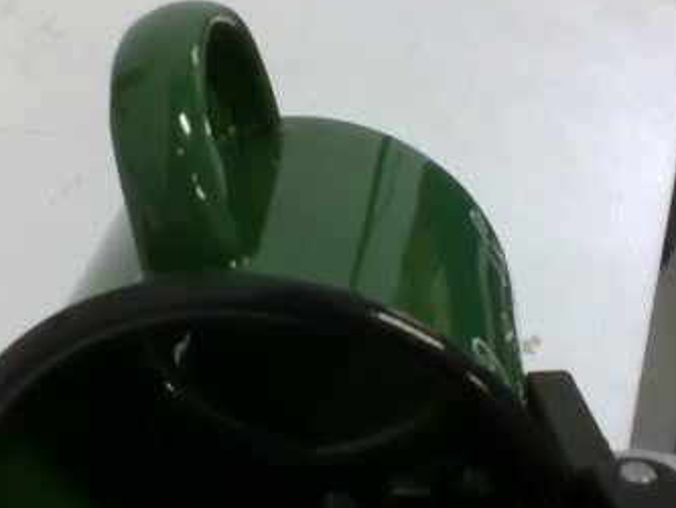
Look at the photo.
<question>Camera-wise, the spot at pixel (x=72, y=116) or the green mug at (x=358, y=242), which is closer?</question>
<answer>The green mug at (x=358, y=242) is the nearer one.</answer>
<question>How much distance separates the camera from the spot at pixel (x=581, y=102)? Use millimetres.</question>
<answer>581 mm from the camera.</answer>
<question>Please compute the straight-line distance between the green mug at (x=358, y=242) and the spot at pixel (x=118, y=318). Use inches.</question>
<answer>My estimate is 1.5 in.</answer>
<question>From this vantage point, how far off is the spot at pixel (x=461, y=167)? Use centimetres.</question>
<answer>52.7 cm or so.</answer>
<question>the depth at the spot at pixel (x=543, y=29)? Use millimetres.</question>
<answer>614 mm or so.</answer>
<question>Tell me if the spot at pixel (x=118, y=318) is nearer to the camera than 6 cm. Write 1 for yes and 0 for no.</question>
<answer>0</answer>
